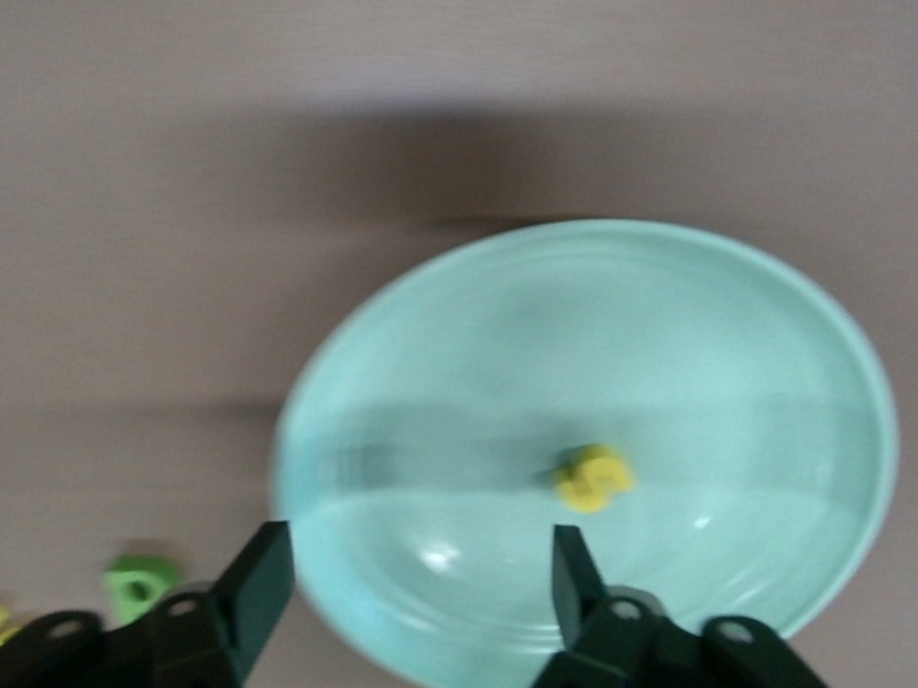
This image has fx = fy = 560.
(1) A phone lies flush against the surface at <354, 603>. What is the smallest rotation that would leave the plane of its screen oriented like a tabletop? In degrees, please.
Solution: 50
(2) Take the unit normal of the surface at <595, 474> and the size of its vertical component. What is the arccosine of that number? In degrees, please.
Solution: 10
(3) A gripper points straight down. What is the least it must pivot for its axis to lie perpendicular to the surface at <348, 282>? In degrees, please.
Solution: 0
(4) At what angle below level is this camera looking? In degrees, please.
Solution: 66
